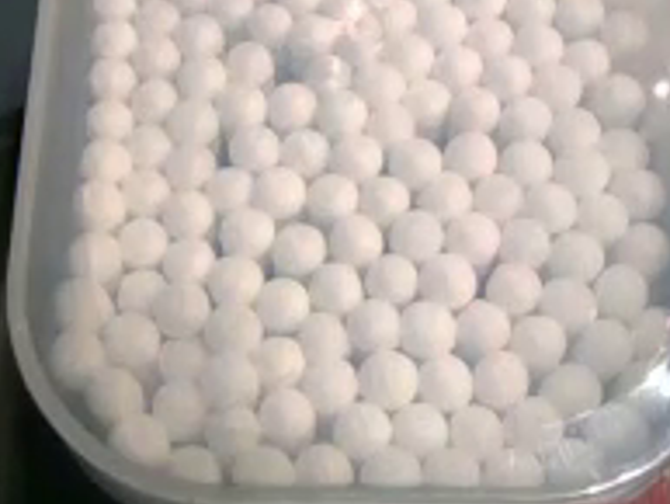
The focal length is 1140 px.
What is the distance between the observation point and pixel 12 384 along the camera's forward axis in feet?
0.340

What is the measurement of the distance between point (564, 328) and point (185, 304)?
3.3 cm

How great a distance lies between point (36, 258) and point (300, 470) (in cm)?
3.1

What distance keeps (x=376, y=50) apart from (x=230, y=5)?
0.051 feet

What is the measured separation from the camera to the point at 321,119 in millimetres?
110

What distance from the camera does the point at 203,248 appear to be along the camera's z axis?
0.343 ft

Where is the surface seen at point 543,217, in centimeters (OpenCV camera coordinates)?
(1.9, -0.3, 10.6)

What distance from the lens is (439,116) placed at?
110mm

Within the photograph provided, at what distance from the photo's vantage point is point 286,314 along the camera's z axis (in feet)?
0.336

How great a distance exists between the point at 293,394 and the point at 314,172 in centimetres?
2.1

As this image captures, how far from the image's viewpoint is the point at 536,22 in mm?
114

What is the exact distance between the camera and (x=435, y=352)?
10.2 centimetres

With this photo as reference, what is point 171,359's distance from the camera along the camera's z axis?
0.101 m

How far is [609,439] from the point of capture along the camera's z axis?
99mm

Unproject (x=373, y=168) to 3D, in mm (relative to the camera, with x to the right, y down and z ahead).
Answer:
(4, -8, 108)

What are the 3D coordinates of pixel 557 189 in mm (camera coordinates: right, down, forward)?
(20, -6, 107)
